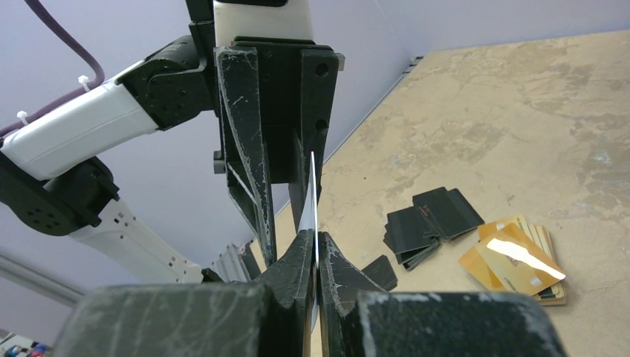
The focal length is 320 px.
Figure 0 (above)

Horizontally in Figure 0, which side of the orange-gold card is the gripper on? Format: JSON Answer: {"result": "left"}
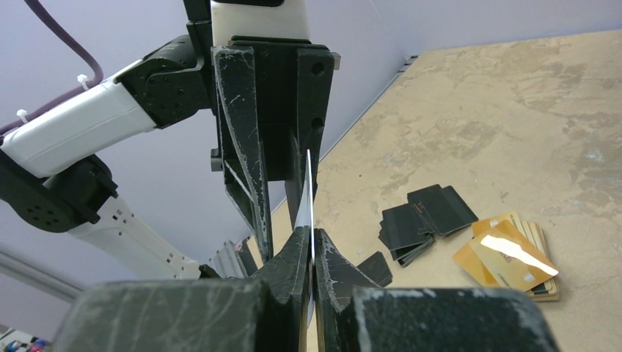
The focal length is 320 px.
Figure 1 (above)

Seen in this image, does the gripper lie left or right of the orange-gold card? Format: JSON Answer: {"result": "left"}
